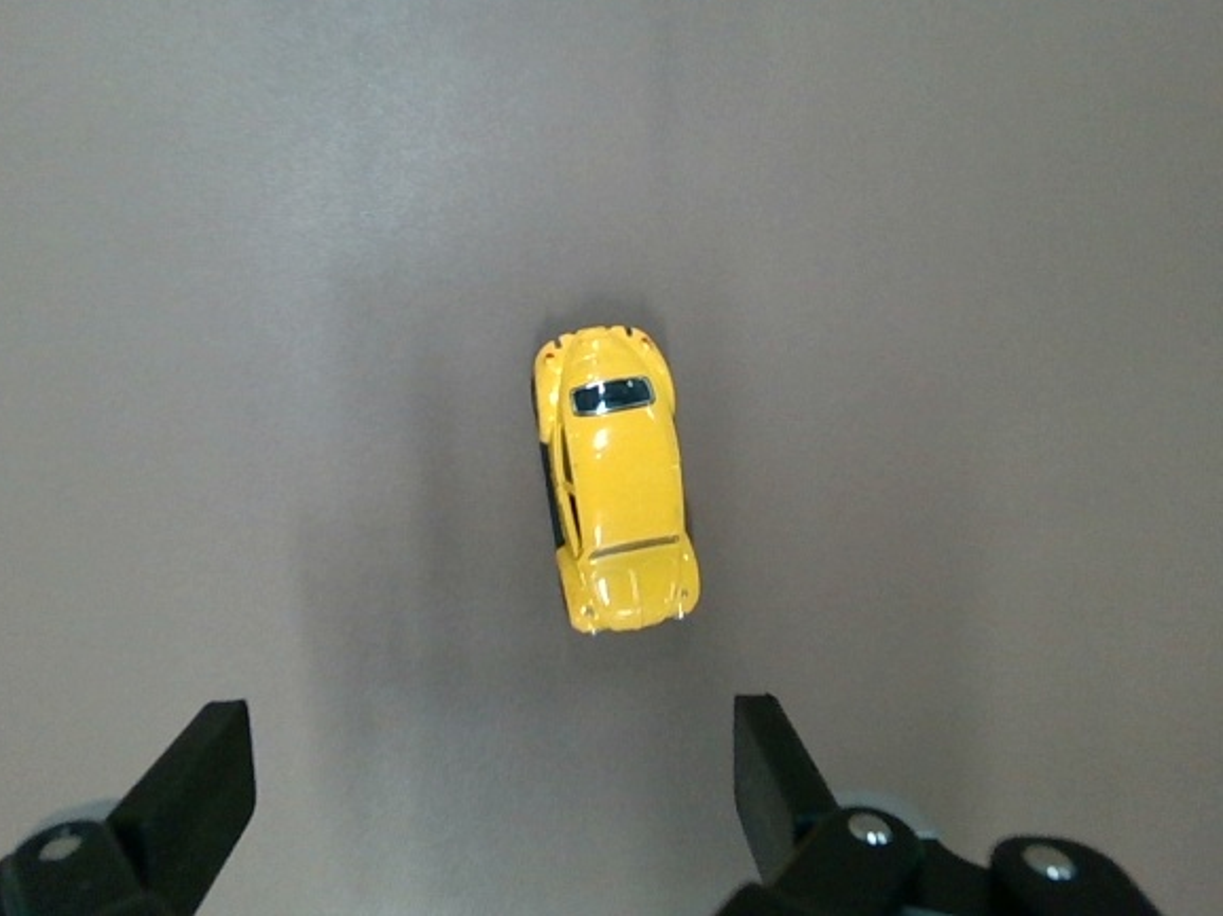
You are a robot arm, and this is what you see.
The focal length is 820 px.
Length of the yellow beetle car (longest side)? -> approx. 0.106 meters
The yellow beetle car: how wide? -> approx. 0.045 meters
